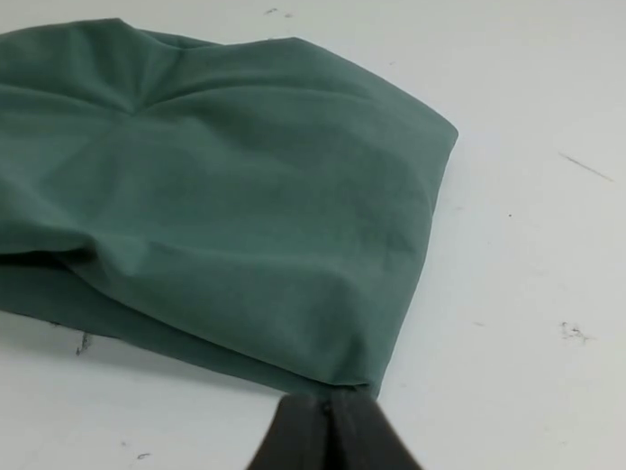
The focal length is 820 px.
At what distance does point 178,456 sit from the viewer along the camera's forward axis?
0.300 metres

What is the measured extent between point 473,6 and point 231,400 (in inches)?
19.80

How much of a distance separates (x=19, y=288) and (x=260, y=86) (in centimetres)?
17.6

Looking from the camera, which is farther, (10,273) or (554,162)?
(554,162)

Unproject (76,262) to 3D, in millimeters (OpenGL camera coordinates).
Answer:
(-99, -12, -339)

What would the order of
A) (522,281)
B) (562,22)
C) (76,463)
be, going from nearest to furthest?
(76,463) → (522,281) → (562,22)

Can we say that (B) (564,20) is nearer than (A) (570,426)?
No

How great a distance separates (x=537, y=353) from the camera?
0.355m

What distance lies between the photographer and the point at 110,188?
1.276 ft

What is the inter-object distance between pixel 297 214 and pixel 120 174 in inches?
3.57

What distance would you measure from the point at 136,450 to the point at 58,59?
280 mm

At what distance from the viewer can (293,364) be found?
323mm

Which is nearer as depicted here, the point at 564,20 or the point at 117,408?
the point at 117,408

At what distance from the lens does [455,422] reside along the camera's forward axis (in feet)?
1.050

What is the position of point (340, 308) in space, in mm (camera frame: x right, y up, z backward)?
(11, -30, -329)

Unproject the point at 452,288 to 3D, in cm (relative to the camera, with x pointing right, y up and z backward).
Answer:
(6.6, -2.5, -38.8)

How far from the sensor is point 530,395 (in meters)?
0.335

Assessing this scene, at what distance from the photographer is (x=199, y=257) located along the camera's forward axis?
335 mm

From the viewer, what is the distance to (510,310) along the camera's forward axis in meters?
0.378

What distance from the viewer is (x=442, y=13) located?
2.296 feet

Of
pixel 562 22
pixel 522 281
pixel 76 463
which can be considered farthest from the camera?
pixel 562 22

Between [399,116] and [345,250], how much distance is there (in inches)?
4.31

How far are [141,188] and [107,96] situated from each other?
0.113 metres
